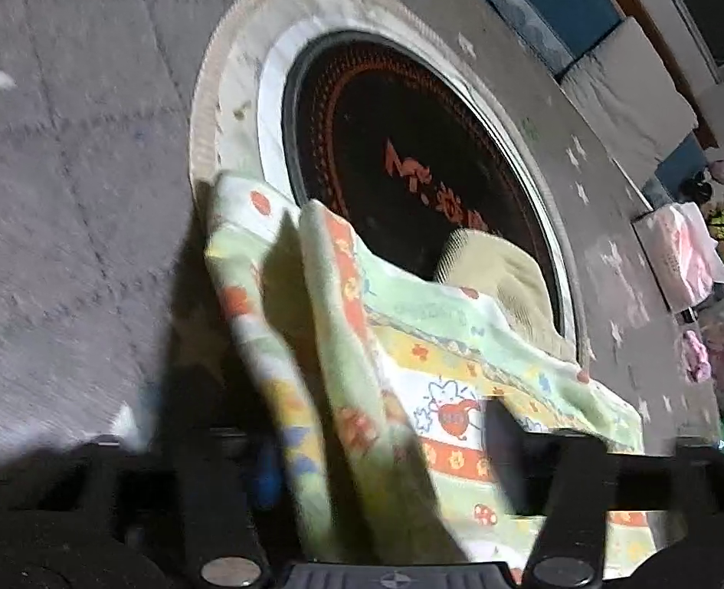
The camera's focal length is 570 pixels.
Quick one: depth of the surface at (172, 14) in cm? Digits only. -> 19.5
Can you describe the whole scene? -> A gripper reaches in from the bottom edge over a piece of brightly patterned fabric. The fabric partly covers a round disc with a pale border, which lies on a quilted surface decorated with stars. A cushion and some blurry items are in the background.
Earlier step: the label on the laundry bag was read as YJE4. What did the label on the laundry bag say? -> The label on the laundry bag said YJE4.
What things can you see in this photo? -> Patterned cloth, round disc, quilted cover, pillow-like cushion, gripper
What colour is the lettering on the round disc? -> Red or orange-red
